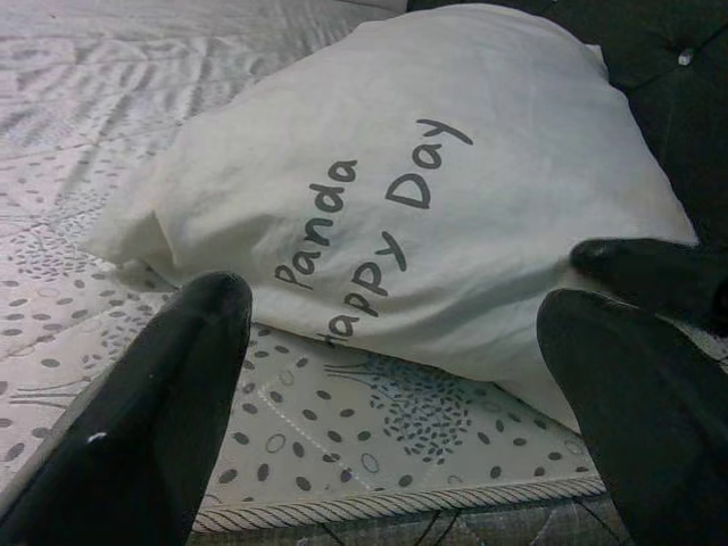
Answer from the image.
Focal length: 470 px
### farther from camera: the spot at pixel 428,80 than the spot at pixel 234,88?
no

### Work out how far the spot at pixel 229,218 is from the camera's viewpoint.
0.250 m

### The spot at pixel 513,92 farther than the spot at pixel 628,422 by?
0.204 m

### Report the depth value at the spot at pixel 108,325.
0.262 m

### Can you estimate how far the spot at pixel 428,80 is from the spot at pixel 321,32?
0.744 m

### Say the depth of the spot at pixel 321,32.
0.918 m

